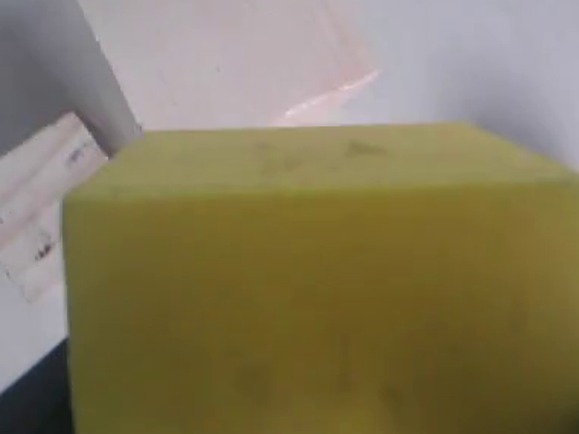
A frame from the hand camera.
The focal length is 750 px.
How far is the surface at 352,70 to the surface at 425,268? Report lengths in cm. Number only.
17.1
How far into the scene is the surface at 567,3, counting from the camera? Report lengths in cm. Number only.
33.5
Next, the distance between the surface at 157,6 and the surface at 567,3. Report lengths in cm. Number only.
19.7
What's the camera depth reading for the surface at 425,268? Report lengths in cm. Number only.
8.0
Let me know the depth of the surface at 157,6. Report lengths in cm. Number only.
23.8
How far back from the lens is the surface at 352,6? Report lengths in cm. Number only.
32.5
How far is the surface at 352,70 from me, looking through this camera? Report lengths in cm. Number only.
24.2
Check the photo: how much farther is the surface at 127,23 than the surface at 236,279? Report lengths in cm. Number only.
15.8
